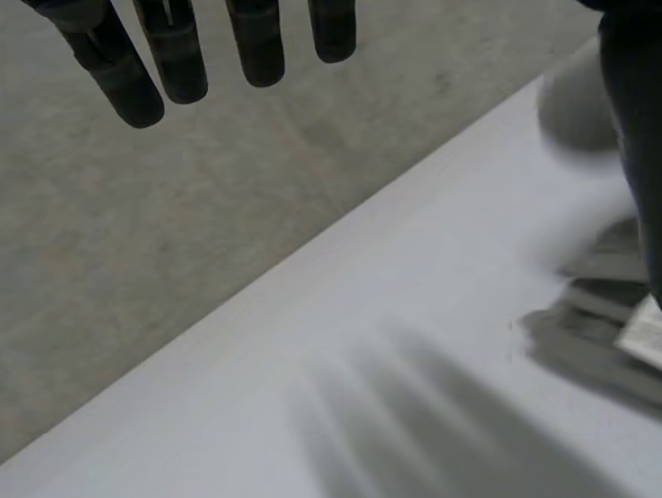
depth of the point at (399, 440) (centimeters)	24.9
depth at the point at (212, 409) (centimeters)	40.1
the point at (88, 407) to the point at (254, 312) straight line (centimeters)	24.4
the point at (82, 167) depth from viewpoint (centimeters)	59.2
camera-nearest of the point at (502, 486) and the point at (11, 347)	point at (502, 486)
